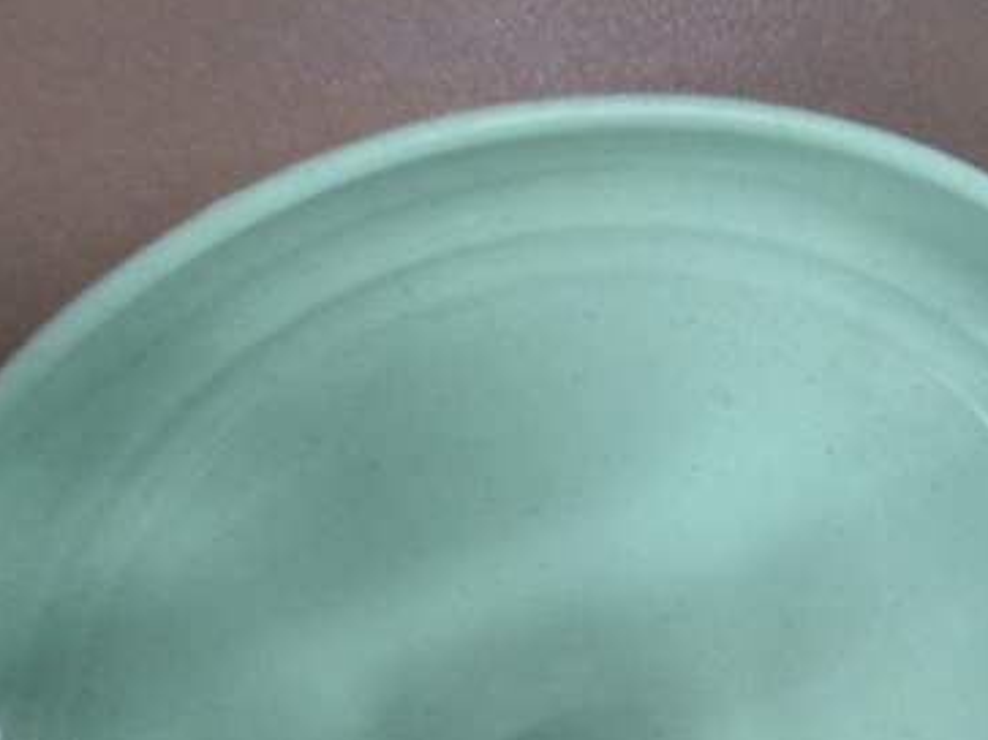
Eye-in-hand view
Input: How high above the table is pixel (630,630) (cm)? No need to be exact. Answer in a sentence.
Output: Its height is 0 cm.
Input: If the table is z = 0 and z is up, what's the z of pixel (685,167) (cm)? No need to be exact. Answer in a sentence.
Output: It's 2 cm up.
